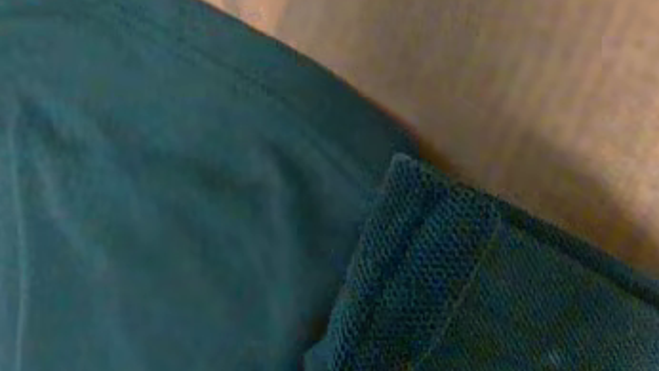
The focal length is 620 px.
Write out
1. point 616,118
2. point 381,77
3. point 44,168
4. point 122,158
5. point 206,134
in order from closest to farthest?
1. point 616,118
2. point 381,77
3. point 206,134
4. point 122,158
5. point 44,168

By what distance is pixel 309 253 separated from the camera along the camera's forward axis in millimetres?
194

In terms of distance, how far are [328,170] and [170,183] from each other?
0.217ft

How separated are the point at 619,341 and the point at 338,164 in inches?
3.56

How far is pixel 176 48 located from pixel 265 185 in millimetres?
60

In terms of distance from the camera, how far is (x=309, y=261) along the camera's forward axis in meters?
0.19

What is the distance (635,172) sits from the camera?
0.15 meters

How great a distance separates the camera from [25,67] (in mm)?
257

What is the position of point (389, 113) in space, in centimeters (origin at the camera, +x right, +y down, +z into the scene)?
(1.7, -2.1, 17.8)

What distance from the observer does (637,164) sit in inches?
5.73

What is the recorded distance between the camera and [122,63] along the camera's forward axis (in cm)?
23.2

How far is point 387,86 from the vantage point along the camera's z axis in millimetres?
178

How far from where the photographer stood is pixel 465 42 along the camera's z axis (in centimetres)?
16.5

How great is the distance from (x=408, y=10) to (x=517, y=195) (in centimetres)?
5.9

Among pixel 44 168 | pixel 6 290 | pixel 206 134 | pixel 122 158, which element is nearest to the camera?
pixel 206 134

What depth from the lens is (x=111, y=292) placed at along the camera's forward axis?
241 millimetres

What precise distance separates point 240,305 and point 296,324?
0.076ft

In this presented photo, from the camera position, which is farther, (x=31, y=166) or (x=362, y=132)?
(x=31, y=166)

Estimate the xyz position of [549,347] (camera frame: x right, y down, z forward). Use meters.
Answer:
(0.053, 0.039, 0.146)

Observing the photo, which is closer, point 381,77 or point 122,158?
point 381,77

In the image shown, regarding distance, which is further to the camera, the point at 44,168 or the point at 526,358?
the point at 44,168

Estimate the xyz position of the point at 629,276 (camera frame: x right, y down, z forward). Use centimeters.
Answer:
(7.1, 2.2, 14.3)

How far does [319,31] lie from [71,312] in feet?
0.51
